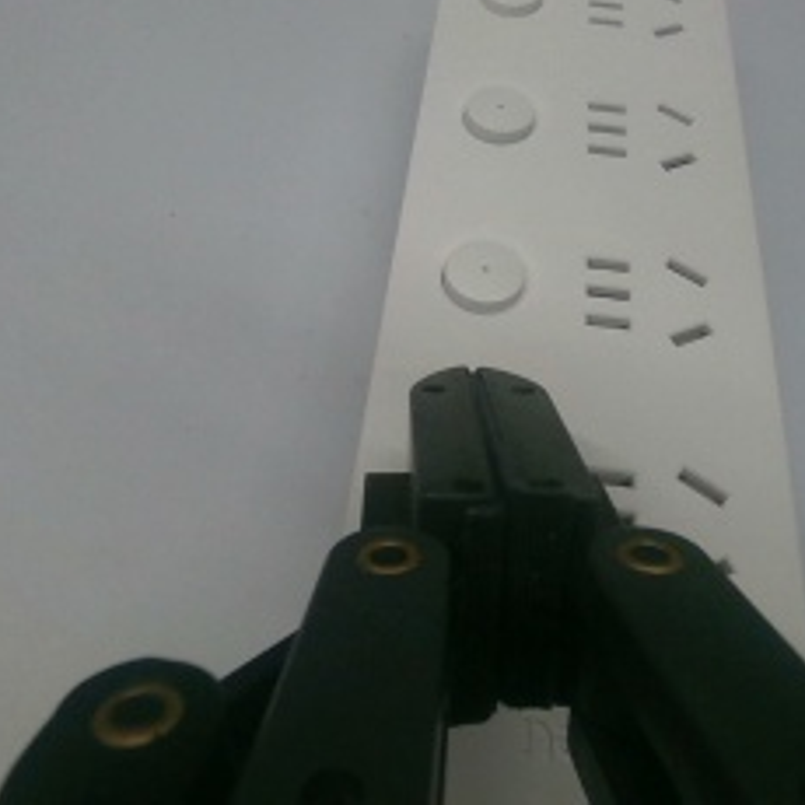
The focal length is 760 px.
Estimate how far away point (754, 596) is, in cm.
9.1
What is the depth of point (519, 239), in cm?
14.0
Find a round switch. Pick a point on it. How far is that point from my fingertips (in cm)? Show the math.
Where the fingertips would meet: pixel (447, 429), depth ≈ 11.2 cm
Round switch: pixel (484, 278), depth ≈ 12.7 cm
Forward = object depth − fingertip depth = 12.7 − 11.2 = 1.5 cm
Right of the fingertips ≈ 0.7 cm
Down from the fingertips ≈ -2.4 cm
Distance = √(forward² + right² + down²) = √(1.5² + 0.7² + (-2.4)²) = 2.9 cm
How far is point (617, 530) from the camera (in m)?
0.073
